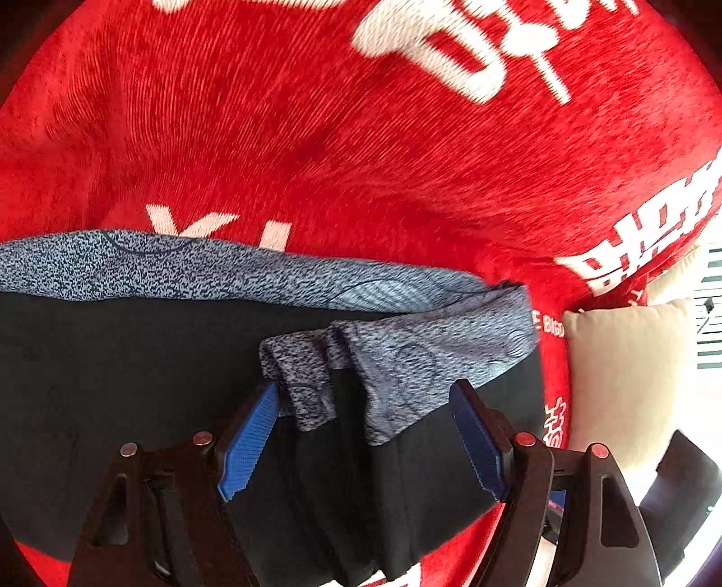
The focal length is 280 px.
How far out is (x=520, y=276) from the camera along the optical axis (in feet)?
1.077

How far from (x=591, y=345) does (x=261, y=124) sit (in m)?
0.608

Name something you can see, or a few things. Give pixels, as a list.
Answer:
- blue-grey speckled waistband (316, 280)

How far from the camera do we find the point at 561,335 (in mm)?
428

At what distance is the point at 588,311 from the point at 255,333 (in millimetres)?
590

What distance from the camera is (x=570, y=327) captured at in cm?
45.1

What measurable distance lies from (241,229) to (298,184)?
0.163 ft

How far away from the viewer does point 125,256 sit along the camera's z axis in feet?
0.320

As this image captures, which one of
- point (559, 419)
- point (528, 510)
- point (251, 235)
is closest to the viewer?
point (528, 510)

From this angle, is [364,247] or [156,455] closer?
[156,455]

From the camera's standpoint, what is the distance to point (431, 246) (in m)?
0.239

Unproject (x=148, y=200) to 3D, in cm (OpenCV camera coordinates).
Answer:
(-14.3, -7.2, 13.6)

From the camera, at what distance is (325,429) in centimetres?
13.6

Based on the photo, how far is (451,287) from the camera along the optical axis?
0.605 ft

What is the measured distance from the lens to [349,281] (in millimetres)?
154

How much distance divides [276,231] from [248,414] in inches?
4.92

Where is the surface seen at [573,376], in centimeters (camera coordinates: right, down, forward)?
(42.2, 14.0, 42.6)

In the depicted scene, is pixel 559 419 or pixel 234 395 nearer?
pixel 234 395
